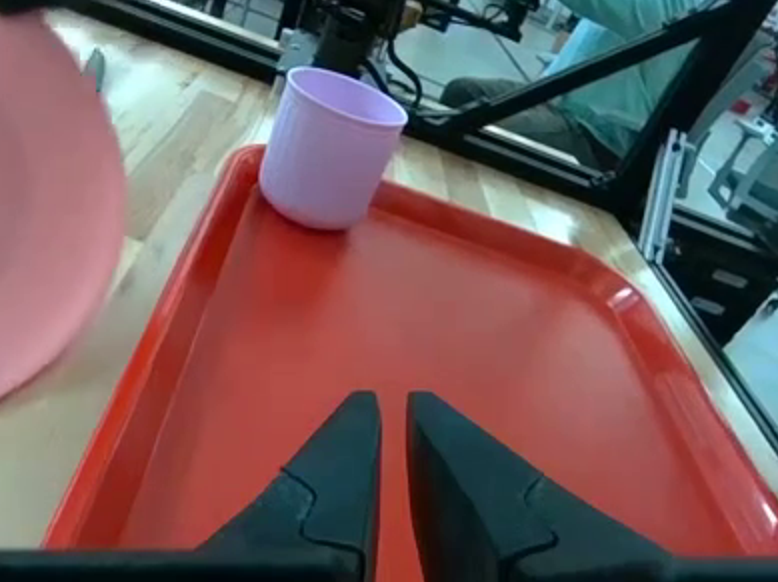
In image terms, to be aligned with the gripper, the tray @ (431, 301) must travel to the left.
Looking at the gripper, you'd find the pale purple plastic cup off to the left in this shot.
